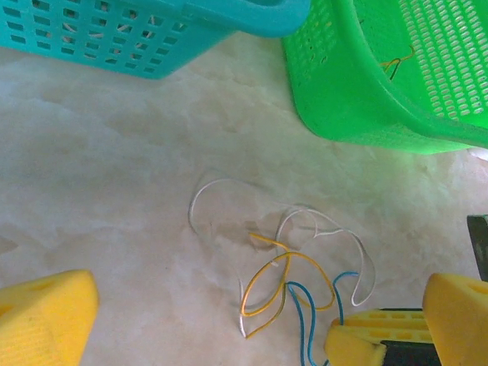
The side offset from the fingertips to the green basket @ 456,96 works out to 8.6 inches right.
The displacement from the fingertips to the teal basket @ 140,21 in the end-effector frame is 2.0 inches left, 2.7 inches up and 3.3 inches forward.
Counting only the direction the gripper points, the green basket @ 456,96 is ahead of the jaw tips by 11.5 inches.
